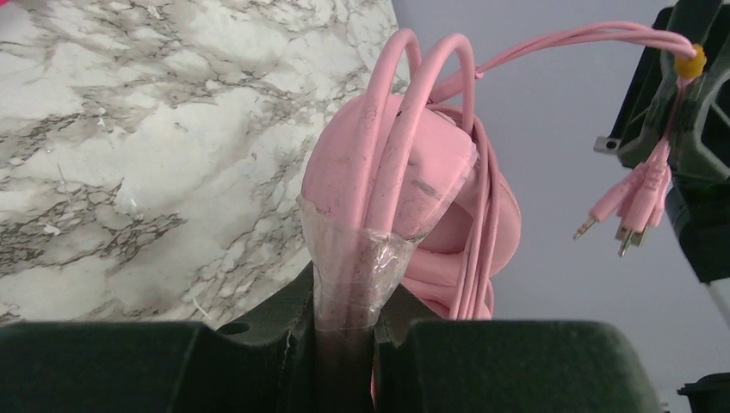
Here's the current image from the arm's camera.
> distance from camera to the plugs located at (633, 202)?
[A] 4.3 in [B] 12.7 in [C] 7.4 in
C
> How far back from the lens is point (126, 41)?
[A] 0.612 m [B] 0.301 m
B
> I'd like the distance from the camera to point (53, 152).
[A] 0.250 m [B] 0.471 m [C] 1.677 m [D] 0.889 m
A
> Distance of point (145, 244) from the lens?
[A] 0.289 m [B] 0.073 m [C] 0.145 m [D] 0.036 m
A
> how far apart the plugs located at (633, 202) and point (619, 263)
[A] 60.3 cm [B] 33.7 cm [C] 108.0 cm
A
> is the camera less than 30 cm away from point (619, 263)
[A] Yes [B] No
B
